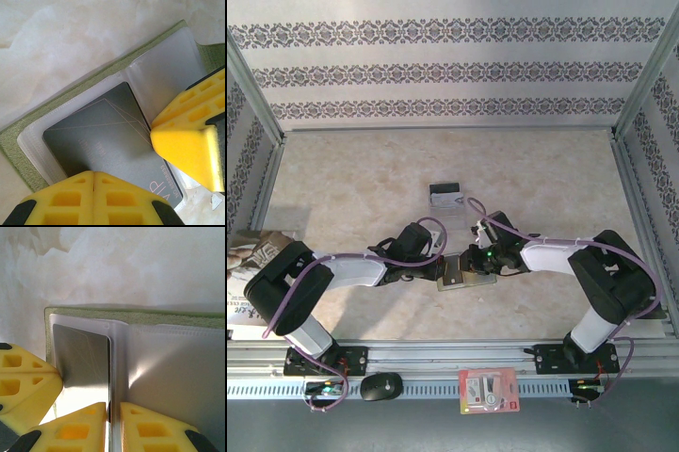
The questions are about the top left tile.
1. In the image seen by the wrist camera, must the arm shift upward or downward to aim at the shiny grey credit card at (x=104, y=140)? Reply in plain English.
Move up in the image.
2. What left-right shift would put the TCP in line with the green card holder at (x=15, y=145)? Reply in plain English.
Probably 1.5 inches left.
